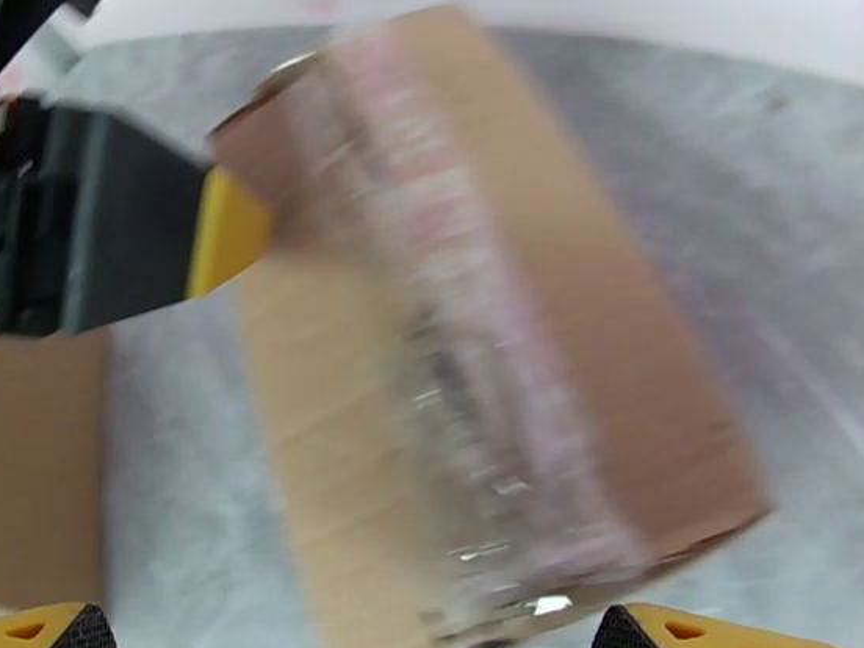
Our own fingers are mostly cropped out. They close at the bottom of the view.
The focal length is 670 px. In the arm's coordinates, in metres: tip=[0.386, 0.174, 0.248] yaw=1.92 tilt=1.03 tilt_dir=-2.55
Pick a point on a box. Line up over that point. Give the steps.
Box: at (486, 368)
Spot straight below the gripper: (465, 642)
Offset right in the picture ≈ 0.011 m
Offset up in the picture ≈ 0.069 m
Picture right, in the arm's axes = (cos(yaw), sin(yaw)) = (cos(1.92), sin(1.92)) = (-0.342, 0.940)
Picture up, in the arm's axes = (-sin(yaw), cos(yaw)) = (-0.940, -0.342)
Move = offset right × picture right + offset up × picture up = 0.011 × (-0.342, 0.940) + 0.069 × (-0.940, -0.342) = (-0.069, -0.013) m
Goal = tip + move = (0.386, 0.174) + (-0.069, -0.013) = (0.317, 0.161) m
Distance to move = √((-0.069)² + (-0.013)²) = 0.070 m
Lined up already (within 0.02 m)? 0.070 ≥ 0.02, so no
